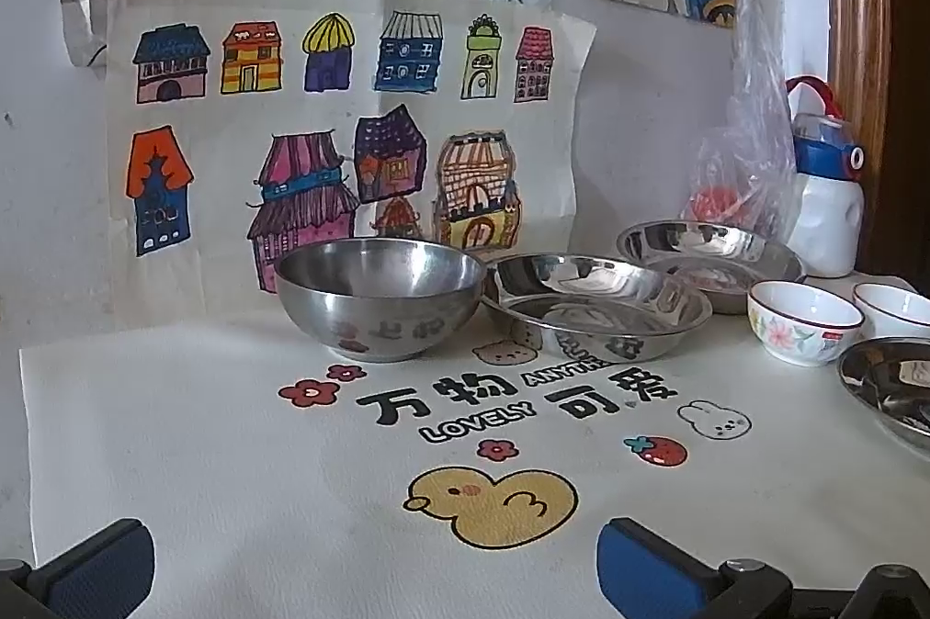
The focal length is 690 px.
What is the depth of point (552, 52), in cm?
50.6
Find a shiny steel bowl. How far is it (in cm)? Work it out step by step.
Pixel: (329, 297)
Edges: (280, 300), (479, 300)
Apparent size = 479 - 280 = 199 px
Real size ≈ 11.1 cm
Depth = focal length * real size / apparent size = 690 * 11.1 / 199 = 38.5 cm
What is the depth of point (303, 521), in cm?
26.8
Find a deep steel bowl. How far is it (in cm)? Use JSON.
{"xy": [609, 309], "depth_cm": 45.3}
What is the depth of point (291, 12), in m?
0.408
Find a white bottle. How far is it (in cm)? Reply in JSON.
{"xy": [829, 222], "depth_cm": 54.3}
